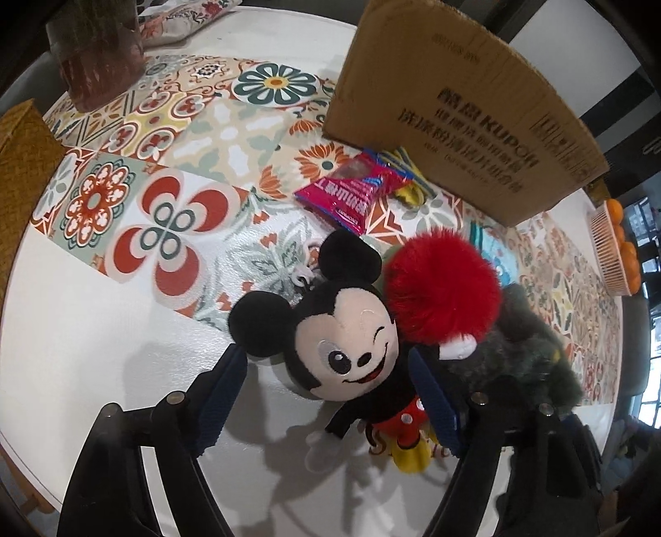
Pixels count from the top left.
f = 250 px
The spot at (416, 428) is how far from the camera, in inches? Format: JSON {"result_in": 4.9}
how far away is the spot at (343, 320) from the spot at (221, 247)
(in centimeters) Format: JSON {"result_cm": 9.9}
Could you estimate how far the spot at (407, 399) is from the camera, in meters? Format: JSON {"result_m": 0.123}
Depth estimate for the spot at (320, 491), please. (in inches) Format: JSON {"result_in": 5.2}
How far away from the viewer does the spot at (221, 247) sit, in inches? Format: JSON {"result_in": 6.3}
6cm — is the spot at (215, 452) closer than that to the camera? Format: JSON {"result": false}
